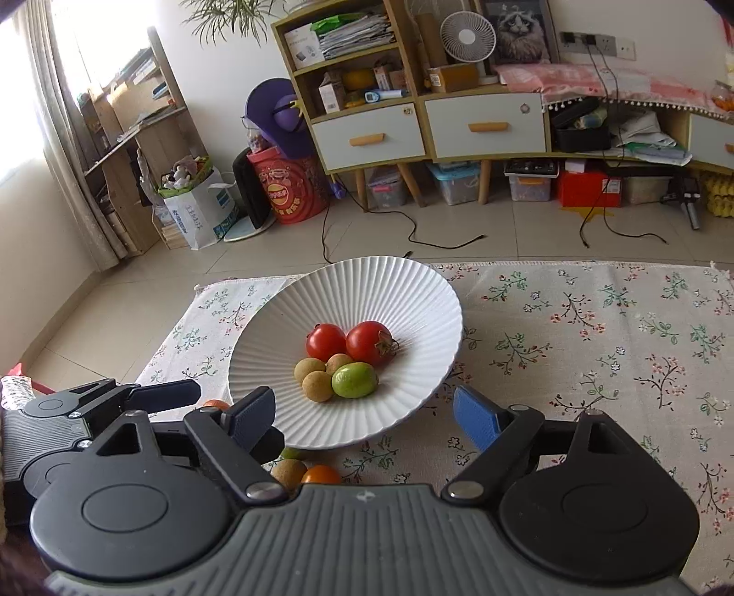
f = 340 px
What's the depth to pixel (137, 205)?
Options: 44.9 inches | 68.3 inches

68.3 inches

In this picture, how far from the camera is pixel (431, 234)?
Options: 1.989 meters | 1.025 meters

1.025 meters

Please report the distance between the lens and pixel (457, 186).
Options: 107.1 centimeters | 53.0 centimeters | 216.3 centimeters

107.1 centimeters

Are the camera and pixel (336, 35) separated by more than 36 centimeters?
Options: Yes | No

Yes

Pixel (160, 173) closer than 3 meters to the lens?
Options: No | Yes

Yes

